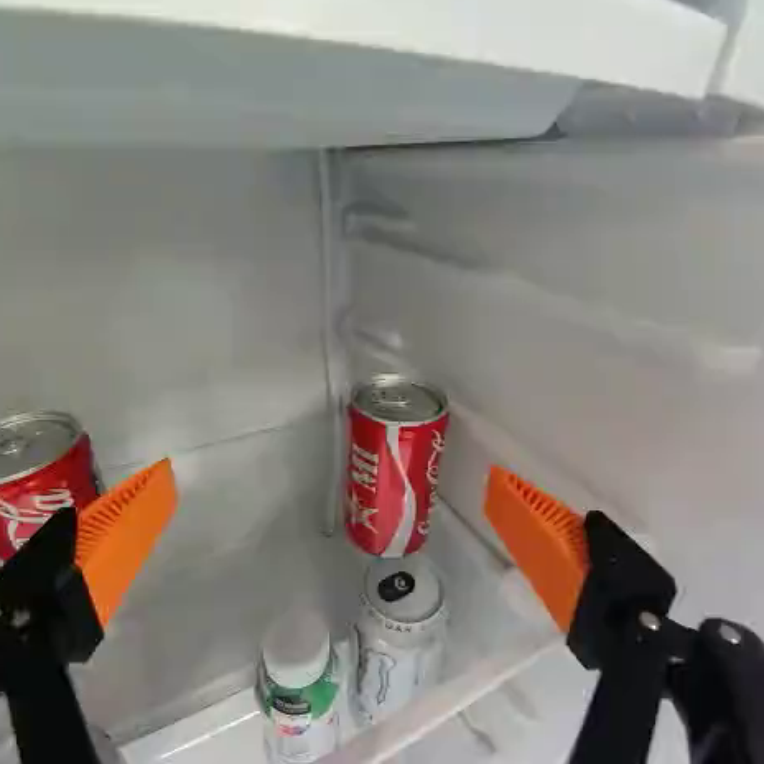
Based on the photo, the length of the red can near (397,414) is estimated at 11 cm.
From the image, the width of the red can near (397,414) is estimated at 5 cm.
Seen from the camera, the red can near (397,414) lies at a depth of 21 cm.
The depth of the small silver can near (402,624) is 23 cm.
